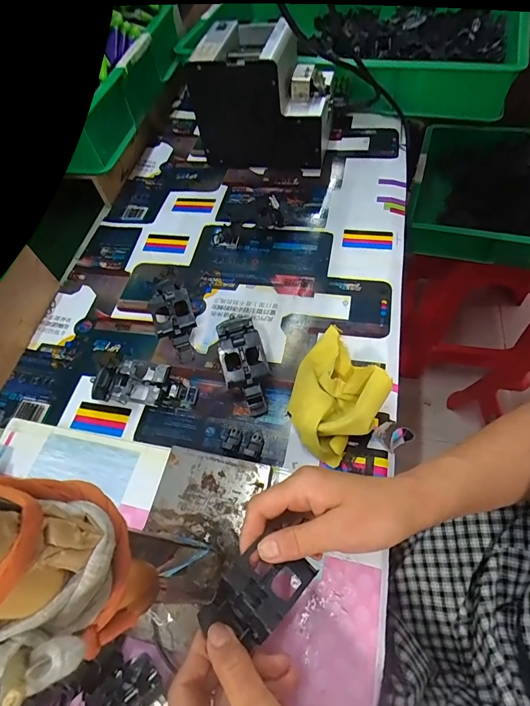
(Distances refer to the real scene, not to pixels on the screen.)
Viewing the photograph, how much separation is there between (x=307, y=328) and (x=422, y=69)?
374 millimetres

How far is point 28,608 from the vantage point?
11.3 cm

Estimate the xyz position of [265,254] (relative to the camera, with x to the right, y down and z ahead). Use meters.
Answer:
(0.000, -0.129, 0.495)

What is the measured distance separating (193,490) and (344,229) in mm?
370

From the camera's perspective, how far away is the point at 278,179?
0.567 m

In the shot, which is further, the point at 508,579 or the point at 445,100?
the point at 445,100

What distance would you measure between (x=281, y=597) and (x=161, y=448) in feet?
0.592

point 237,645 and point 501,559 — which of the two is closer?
point 237,645

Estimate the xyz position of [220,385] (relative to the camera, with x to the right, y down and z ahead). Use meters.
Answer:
(-0.047, 0.035, 0.404)

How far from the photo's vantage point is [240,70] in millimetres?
467

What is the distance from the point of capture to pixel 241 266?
49.2cm

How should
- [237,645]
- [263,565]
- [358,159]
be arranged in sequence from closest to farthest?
[237,645]
[263,565]
[358,159]

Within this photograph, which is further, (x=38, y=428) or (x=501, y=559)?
(x=38, y=428)

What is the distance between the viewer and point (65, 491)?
13.9cm

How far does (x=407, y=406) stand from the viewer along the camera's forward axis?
1.119m

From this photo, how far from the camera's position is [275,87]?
470 millimetres

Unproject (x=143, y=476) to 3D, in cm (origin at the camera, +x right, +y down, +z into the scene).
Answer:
(-11.8, 12.0, 36.5)

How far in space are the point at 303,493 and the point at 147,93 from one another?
66.2cm

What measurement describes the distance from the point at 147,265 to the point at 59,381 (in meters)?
0.184

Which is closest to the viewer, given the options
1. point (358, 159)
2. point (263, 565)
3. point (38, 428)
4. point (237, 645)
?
point (237, 645)

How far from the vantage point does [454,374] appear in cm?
110.5

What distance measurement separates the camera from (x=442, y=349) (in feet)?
3.430

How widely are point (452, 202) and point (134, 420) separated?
2.636 ft
